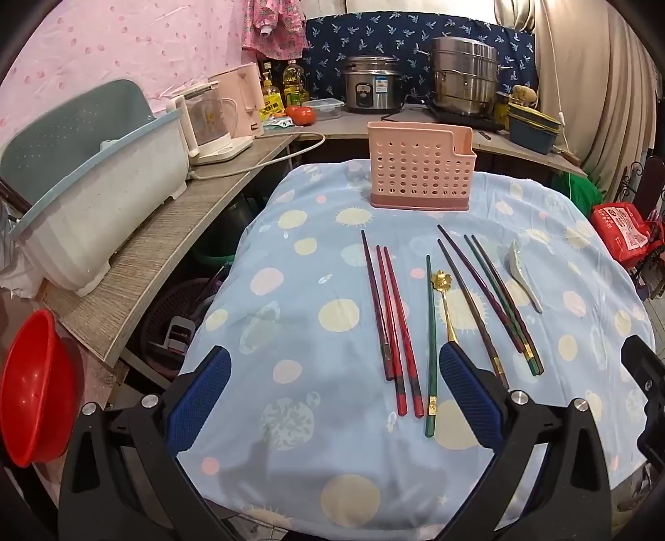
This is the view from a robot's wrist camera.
the spot at column 266, row 339 camera range (metres): 0.272
the spot at column 481, row 383 camera range (metres): 0.072
the spot at column 239, row 265 camera range (metres): 0.373
the spot at column 513, row 344 camera range (metres): 0.230
the spot at column 297, row 145 camera range (metres): 0.871
the spot at column 405, row 190 camera range (metres): 0.414
estimated depth of the spot at column 317, row 193 (metres): 0.490
